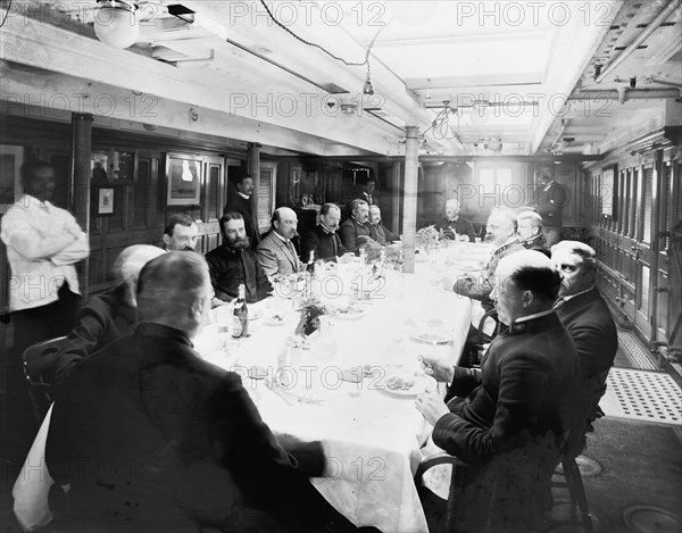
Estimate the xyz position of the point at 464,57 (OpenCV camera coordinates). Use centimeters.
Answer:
(82, -139, 343)

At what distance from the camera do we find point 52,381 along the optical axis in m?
1.68

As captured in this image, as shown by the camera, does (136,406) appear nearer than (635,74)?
Yes

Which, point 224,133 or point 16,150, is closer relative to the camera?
point 16,150

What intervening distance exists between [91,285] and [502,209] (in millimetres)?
3131

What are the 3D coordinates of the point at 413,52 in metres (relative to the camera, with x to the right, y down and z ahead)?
(0.47, -1.38, 3.34)

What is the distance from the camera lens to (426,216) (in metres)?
4.96

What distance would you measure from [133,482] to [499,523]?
1.06m

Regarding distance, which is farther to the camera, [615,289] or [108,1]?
[615,289]

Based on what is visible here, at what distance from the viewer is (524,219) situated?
3.35m

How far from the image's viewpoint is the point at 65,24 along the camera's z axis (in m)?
2.43

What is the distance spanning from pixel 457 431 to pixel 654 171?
1.86 metres

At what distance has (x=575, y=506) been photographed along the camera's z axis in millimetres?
1931

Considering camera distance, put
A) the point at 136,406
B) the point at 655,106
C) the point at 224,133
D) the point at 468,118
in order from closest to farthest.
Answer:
the point at 136,406
the point at 655,106
the point at 224,133
the point at 468,118

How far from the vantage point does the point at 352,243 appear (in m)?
5.90

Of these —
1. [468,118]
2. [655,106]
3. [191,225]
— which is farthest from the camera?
[468,118]

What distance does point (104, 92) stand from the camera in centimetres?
328

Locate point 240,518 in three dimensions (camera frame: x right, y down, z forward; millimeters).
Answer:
(-281, 705, 1442)

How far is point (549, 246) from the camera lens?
3.19 m

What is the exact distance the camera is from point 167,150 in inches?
176

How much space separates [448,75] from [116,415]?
355 cm

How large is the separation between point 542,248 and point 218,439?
238 centimetres

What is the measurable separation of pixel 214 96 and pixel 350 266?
1.72 meters
